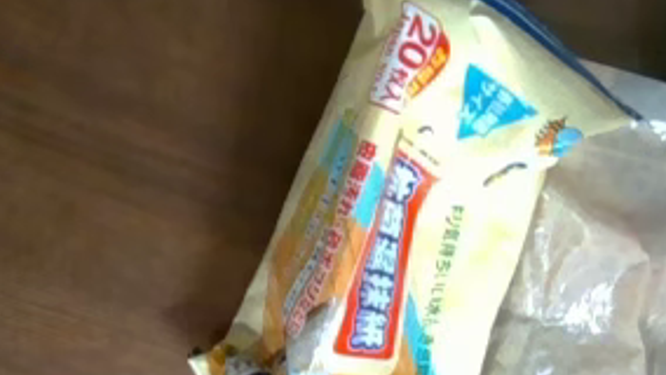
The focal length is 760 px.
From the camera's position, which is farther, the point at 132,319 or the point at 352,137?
the point at 132,319

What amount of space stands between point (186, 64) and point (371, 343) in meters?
0.141

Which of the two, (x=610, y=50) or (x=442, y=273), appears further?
(x=610, y=50)

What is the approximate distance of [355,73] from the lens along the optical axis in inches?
12.23

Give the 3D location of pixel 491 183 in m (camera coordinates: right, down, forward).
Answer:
(0.064, -0.001, 0.328)

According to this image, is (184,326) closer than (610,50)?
Yes

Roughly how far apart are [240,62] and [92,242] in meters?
0.101

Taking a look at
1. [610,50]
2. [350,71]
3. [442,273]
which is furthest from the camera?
[610,50]

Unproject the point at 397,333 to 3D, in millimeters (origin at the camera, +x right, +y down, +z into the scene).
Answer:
(26, 62, 324)

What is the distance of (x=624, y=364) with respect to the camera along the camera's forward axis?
1.183ft

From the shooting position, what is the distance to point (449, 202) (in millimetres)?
331

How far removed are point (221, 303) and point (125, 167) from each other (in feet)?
0.245

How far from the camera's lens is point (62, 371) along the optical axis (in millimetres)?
320

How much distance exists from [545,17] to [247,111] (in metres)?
0.146

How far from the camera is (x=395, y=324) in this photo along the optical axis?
321 millimetres

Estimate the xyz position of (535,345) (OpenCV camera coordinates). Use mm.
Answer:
(93, 75, 368)

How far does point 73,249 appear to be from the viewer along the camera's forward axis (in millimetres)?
318

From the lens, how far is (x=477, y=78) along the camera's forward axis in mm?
307

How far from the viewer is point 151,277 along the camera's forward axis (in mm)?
328

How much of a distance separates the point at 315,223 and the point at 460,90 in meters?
0.076

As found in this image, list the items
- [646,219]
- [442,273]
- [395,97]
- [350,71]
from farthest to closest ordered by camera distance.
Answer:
[646,219] → [442,273] → [350,71] → [395,97]

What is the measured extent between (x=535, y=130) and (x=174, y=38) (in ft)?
0.498

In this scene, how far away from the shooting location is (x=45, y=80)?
309 millimetres
